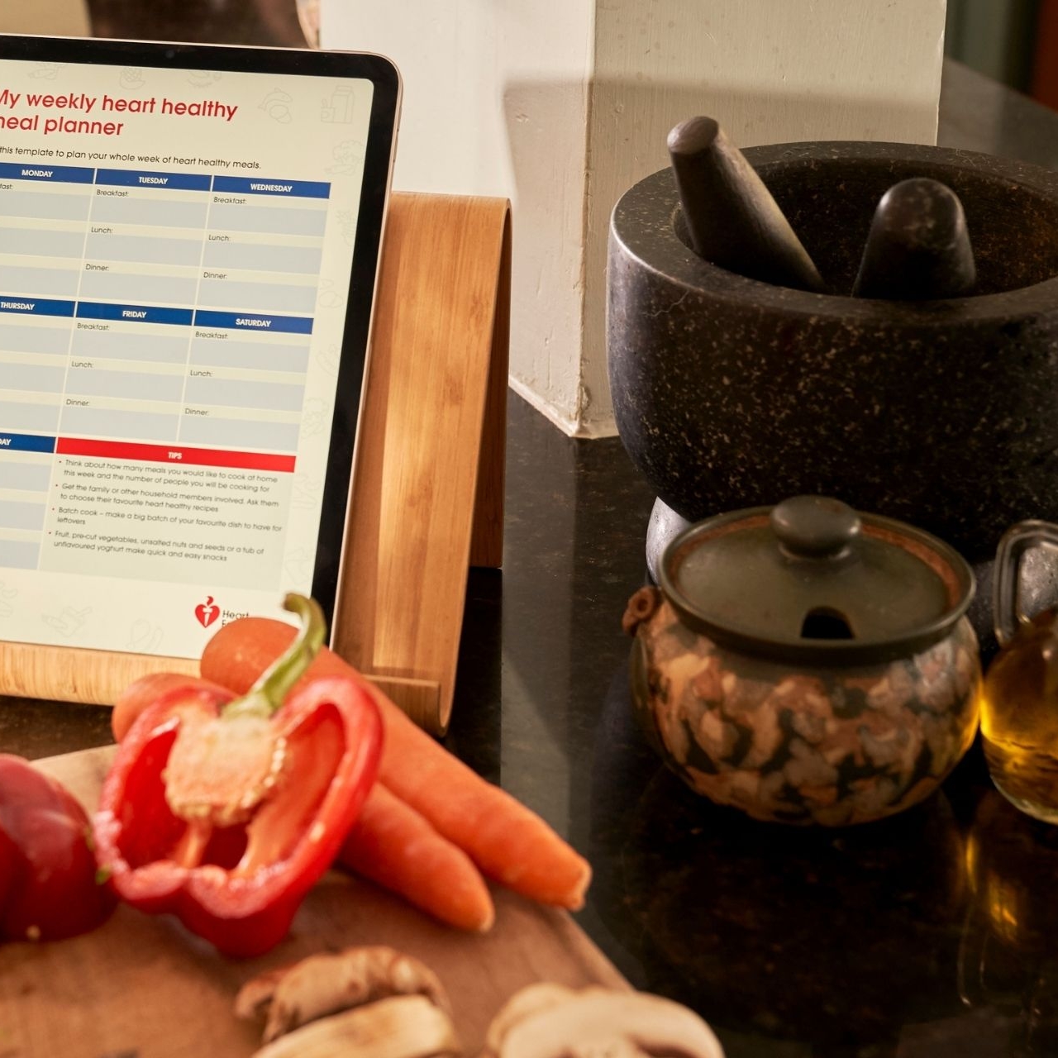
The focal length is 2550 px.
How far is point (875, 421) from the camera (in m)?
0.929
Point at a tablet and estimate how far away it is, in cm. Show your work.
Pixel: (129, 340)
Edge pixels: (29, 640), (229, 50)
Size in the image = √((229 - 29)² + (640 - 50)²) = 623 px
Real size ≈ 24.7 cm
Depth = focal length · real size / size in the image = 2550 · 24.7 / 623 = 101.1 cm
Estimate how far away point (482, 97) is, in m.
1.244
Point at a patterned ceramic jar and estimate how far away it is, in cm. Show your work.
Pixel: (807, 662)
Edge pixels: (622, 624), (978, 690)
Size in the image = √((978 - 622)² + (690 - 624)²) = 362 px
Real size ≈ 12.5 cm
Depth = focal length · real size / size in the image = 2550 · 12.5 / 362 = 88.1 cm
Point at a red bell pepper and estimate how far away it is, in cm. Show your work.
Pixel: (240, 795)
Edge pixels: (148, 909), (322, 614)
Size in the image = √((322 - 148)² + (909 - 614)²) = 342 px
Real size ≈ 11.4 cm
Depth = focal length · real size / size in the image = 2550 · 11.4 / 342 = 85.0 cm
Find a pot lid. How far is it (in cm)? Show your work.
Pixel: (817, 583)
Edge pixels: (658, 569), (972, 595)
Size in the image = √((972 - 658)² + (595 - 569)²) = 315 px
Real size ≈ 10.9 cm
Depth = focal length · real size / size in the image = 2550 · 10.9 / 315 = 88.2 cm
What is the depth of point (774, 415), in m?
0.944
